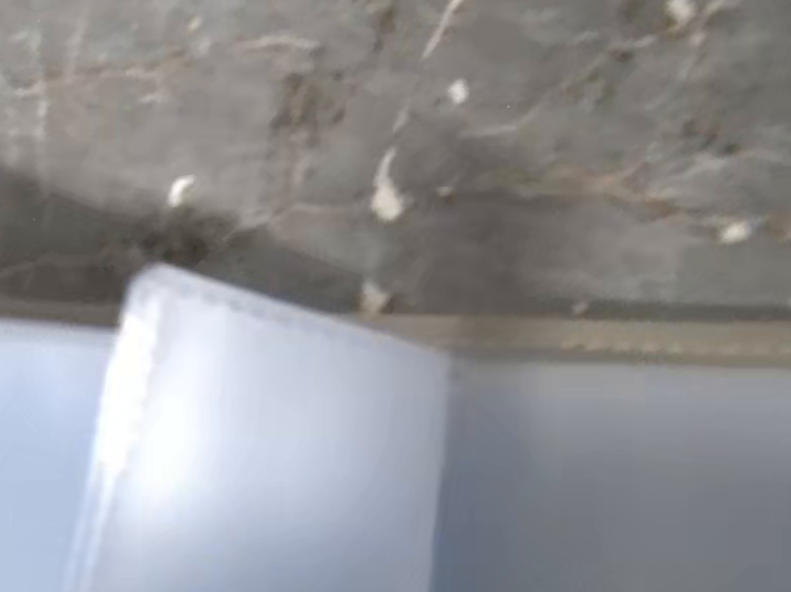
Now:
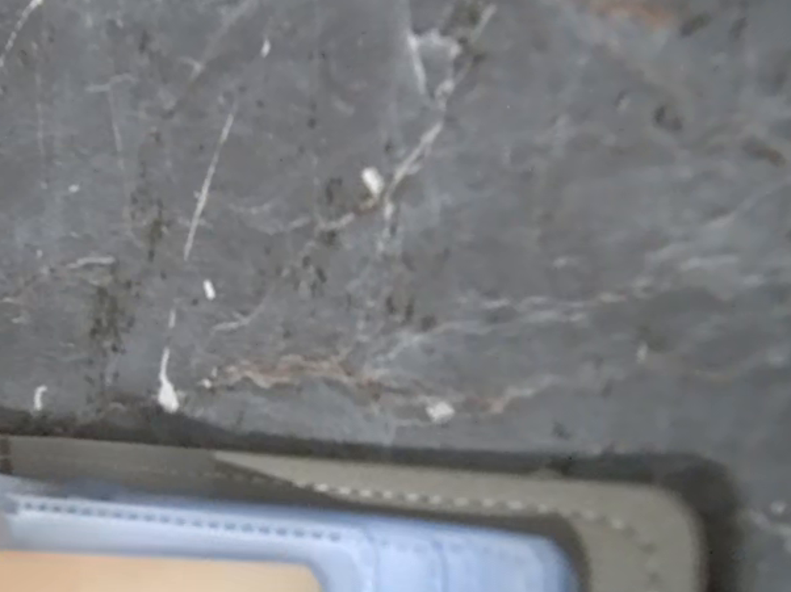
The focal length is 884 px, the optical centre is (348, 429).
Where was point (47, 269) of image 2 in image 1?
[209, 43]
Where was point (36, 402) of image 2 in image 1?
[172, 196]
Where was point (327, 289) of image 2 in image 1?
[616, 106]
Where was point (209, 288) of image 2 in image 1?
[459, 90]
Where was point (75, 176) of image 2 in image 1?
out of view
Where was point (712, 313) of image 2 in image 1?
out of view
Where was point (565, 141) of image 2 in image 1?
out of view
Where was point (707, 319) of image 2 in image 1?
out of view
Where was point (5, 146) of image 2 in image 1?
out of view
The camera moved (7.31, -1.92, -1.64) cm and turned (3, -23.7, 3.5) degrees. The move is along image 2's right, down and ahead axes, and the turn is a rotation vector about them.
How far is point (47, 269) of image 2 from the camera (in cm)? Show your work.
In image 1: (209, 43)
Lens distortion: small, but non-square pixels can throw off triangulation
Depth ≈ 13.3 cm
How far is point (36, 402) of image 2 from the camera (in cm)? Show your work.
In image 1: (172, 196)
Lens distortion: small, but non-square pixels can throw off triangulation
Depth ≈ 13.6 cm
